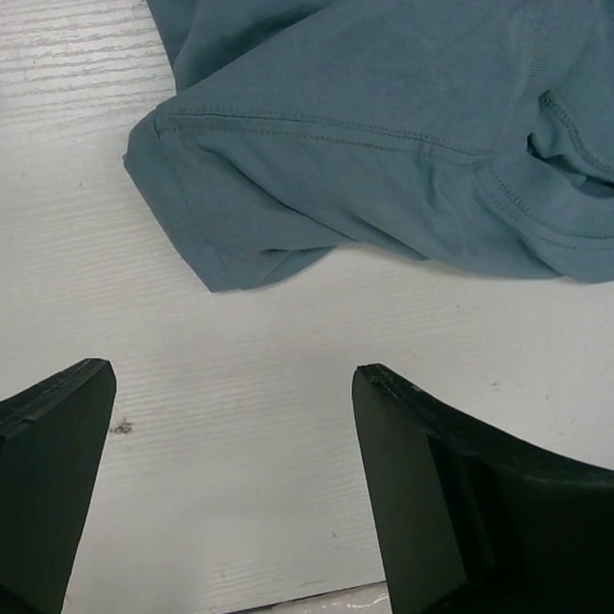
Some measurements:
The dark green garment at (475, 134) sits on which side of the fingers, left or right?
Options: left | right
right

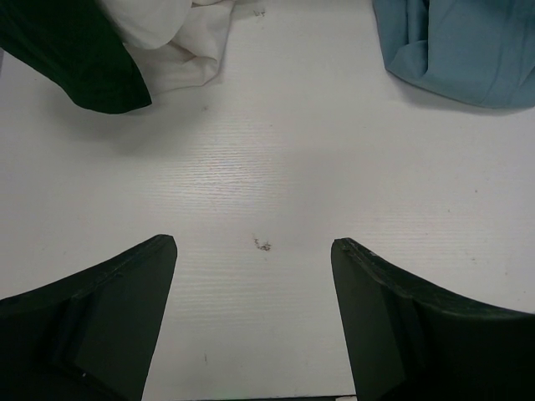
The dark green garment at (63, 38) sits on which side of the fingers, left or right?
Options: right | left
left

